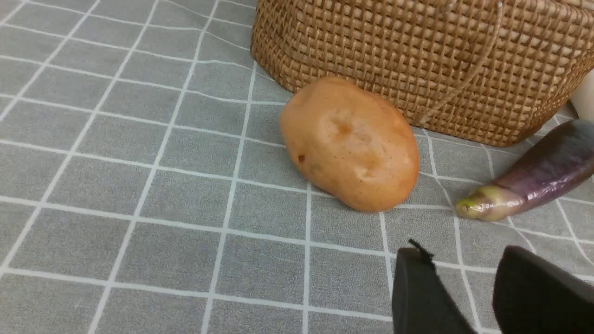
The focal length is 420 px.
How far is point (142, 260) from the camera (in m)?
0.218
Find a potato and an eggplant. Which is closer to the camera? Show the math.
Potato: pixel (350, 143), depth ≈ 23.6 cm
Eggplant: pixel (534, 178), depth ≈ 29.3 cm
Depths: 23.6 < 29.3
Answer: potato
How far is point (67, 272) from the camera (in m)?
0.204
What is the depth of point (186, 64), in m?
0.349
